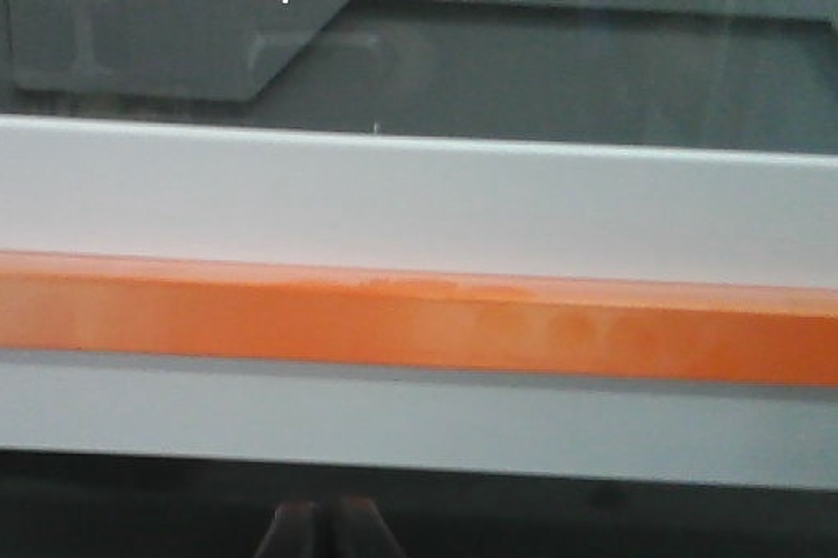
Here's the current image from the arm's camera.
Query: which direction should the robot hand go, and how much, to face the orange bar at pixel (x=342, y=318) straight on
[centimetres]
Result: 0.7cm right and 0.1cm up.
